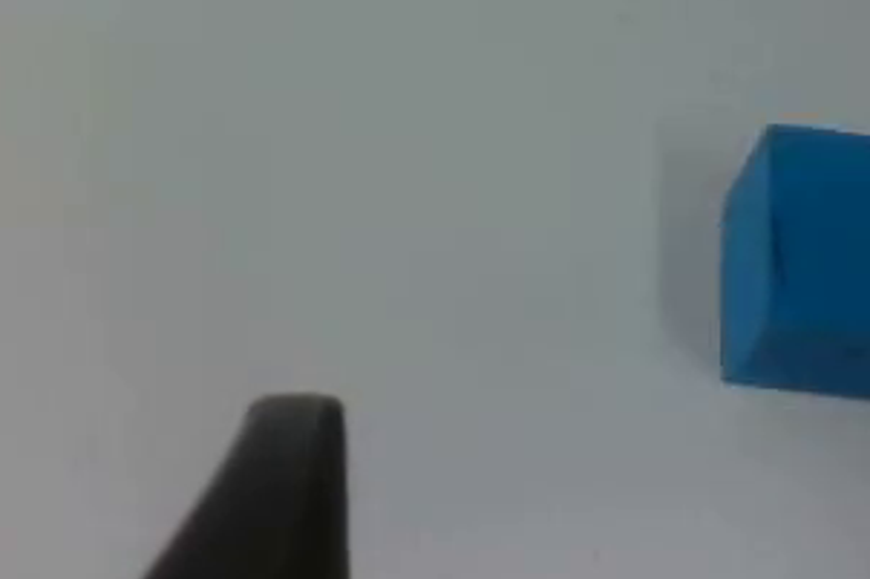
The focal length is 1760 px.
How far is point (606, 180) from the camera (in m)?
0.462
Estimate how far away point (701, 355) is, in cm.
44.0
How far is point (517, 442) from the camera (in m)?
0.426
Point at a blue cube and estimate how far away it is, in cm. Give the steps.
Location: (851, 283)
Endpoints: (842, 396), (866, 135)
Size in the image = √((866 - 842)² + (396 - 135)²) = 262 px
Actual size ≈ 6.4 cm
Distance from the camera = focal length × actual size / size in the image = 1760 × 6.4 / 262 = 43.0 cm
